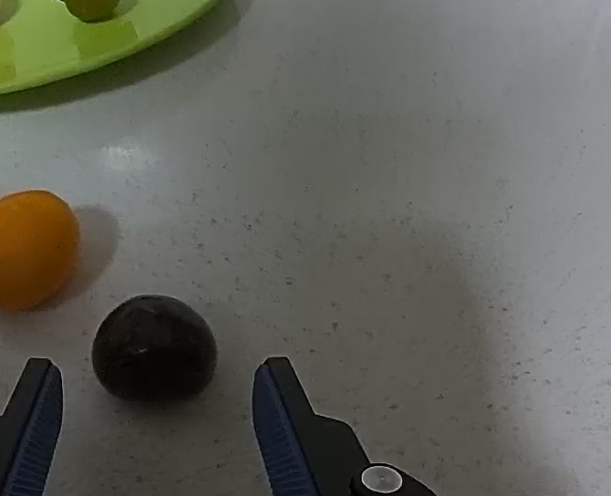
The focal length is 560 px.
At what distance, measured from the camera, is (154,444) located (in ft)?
0.431

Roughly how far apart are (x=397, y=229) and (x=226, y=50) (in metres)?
0.116

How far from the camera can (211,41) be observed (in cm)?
24.0

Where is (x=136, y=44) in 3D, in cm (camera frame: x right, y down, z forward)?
(-6.3, -8.0, 20.1)

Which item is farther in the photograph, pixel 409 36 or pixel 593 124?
pixel 409 36

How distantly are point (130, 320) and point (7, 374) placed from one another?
0.046 metres

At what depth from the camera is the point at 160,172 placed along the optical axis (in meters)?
0.187

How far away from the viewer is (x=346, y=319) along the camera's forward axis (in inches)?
6.29

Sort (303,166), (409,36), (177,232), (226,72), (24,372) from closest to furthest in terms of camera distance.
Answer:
(24,372), (177,232), (303,166), (226,72), (409,36)

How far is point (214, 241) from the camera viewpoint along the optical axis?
17.2 centimetres

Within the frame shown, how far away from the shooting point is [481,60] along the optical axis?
24.9 centimetres

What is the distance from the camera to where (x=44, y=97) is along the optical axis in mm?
208

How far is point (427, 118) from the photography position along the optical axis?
21.8 cm

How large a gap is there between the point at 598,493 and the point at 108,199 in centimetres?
18.0

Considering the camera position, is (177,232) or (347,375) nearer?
(347,375)

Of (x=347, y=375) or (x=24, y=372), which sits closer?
(x=24, y=372)

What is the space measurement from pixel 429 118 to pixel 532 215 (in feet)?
0.189

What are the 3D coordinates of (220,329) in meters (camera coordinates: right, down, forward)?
(-0.023, 0.023, 0.153)

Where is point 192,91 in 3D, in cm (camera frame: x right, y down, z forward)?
(-4.4, -6.3, 21.6)

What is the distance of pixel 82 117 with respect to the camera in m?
0.202

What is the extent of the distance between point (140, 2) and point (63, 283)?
0.161 meters

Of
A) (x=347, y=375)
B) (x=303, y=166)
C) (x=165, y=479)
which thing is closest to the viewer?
(x=165, y=479)

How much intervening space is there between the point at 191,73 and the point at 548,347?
0.172 metres
